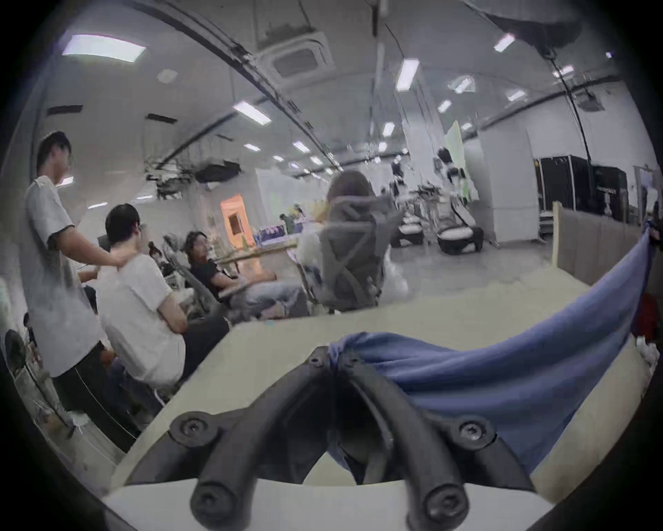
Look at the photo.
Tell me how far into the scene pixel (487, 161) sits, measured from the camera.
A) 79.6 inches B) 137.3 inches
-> A
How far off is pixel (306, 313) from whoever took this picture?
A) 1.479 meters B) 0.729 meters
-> A
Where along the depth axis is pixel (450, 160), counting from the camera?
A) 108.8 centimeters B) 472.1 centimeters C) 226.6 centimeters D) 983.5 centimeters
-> C
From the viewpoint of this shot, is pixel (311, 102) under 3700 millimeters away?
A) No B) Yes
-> A
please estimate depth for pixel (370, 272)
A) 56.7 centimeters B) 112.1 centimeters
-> B
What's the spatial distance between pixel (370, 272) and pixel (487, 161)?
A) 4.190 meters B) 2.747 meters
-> B
